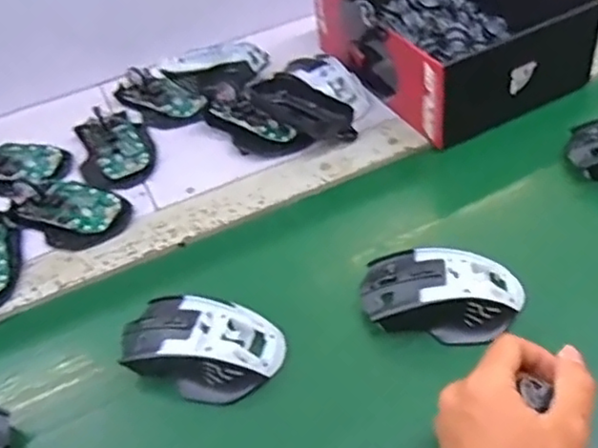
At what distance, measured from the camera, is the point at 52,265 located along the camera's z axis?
1.835 feet

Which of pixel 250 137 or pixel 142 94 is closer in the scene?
pixel 250 137

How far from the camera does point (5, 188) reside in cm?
64.1

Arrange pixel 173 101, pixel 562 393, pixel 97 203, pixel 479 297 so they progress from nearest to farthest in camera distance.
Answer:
pixel 562 393, pixel 479 297, pixel 97 203, pixel 173 101

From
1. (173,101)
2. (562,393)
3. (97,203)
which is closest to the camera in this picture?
(562,393)

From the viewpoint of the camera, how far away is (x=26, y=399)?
46.7 centimetres

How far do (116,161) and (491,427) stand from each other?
17.65 inches

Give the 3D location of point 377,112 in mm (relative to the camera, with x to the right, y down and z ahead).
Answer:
(80, -114, 656)

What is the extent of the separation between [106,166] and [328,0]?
0.951ft

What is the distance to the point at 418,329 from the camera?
17.93 inches

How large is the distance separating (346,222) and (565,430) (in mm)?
333

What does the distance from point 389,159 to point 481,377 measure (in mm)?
292

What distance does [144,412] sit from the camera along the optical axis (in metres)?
0.453

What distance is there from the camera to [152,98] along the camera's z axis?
708 mm

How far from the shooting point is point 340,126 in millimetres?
598

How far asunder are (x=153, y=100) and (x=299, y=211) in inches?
8.51

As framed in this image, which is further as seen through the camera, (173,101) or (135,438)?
(173,101)

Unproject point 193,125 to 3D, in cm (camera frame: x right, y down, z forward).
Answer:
(-10.6, -9.9, 65.9)

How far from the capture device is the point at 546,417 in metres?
0.328

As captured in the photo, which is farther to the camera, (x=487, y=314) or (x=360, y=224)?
(x=360, y=224)

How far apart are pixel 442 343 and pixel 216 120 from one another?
33.0 cm

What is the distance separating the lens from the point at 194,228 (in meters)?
0.571

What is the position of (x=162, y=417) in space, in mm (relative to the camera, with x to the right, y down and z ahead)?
(-95, 135, 449)
